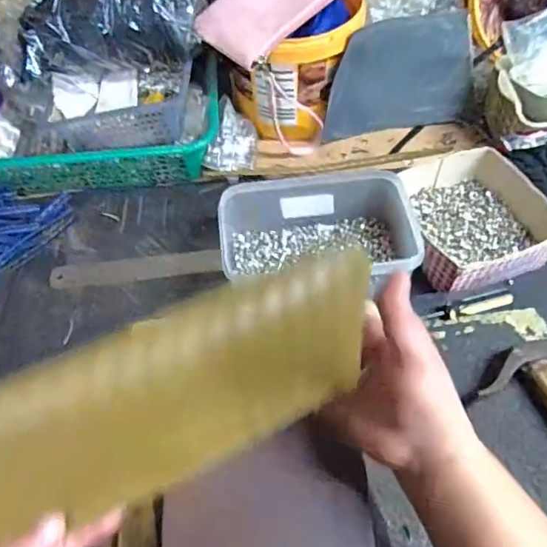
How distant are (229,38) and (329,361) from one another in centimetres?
47.2

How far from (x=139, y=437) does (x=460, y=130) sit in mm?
648

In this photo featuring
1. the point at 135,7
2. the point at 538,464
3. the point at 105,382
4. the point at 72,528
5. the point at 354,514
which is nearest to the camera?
the point at 105,382

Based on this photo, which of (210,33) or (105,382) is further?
(210,33)

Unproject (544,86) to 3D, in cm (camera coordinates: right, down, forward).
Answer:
(34.1, -23.6, 66.7)

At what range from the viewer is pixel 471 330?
0.50m

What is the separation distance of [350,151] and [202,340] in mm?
555

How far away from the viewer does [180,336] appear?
0.20 m

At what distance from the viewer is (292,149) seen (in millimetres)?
726

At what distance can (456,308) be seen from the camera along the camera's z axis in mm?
498

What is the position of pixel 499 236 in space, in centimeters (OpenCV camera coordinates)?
(24.6, -4.0, 57.1)

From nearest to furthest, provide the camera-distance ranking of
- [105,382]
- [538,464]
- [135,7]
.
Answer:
[105,382], [538,464], [135,7]

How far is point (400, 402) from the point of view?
0.28m

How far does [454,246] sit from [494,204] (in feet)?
0.26

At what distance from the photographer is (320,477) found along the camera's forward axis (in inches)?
13.41

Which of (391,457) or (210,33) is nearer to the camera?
(391,457)

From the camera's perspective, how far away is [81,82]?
2.016ft

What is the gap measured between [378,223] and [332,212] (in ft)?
0.20

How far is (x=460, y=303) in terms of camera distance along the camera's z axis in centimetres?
50.0

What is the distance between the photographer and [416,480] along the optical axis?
28.8cm

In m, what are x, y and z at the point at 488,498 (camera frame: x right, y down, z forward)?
(0.112, 0.117, 0.269)

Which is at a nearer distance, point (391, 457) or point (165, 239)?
point (391, 457)

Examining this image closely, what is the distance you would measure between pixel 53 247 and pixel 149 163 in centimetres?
15.6
